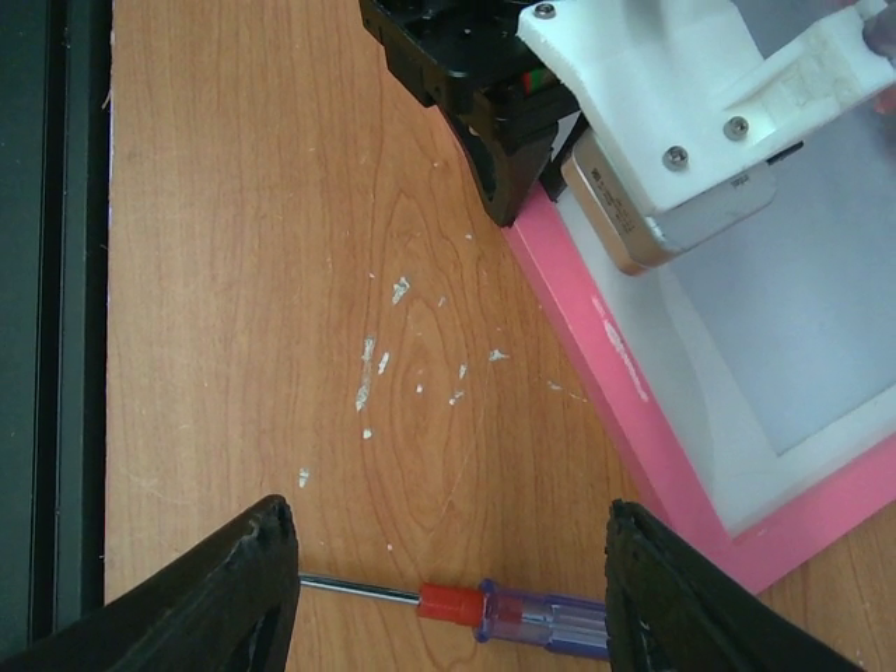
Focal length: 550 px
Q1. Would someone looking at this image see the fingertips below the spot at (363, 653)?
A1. No

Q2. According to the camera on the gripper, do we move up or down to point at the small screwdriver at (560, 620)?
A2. Down

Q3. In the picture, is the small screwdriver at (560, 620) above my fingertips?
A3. No

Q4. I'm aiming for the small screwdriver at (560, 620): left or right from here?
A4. Right

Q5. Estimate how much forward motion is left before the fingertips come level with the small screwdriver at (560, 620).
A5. 72 millimeters

